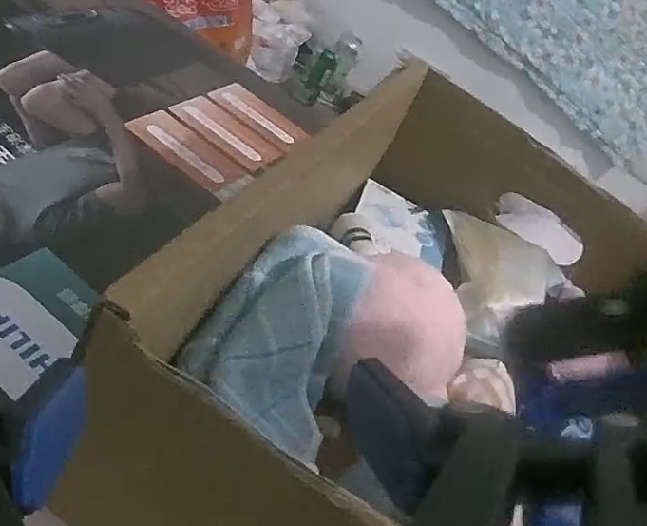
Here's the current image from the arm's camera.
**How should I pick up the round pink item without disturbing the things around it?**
Grip it gently from above and lift it slowly straight up, since it sits snugly among other items.

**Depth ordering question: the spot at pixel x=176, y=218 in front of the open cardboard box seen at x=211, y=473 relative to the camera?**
No.

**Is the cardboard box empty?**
No, it holds a jumble of different items.

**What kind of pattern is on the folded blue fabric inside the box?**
It has a checked pattern of pale lines crossing on blue.

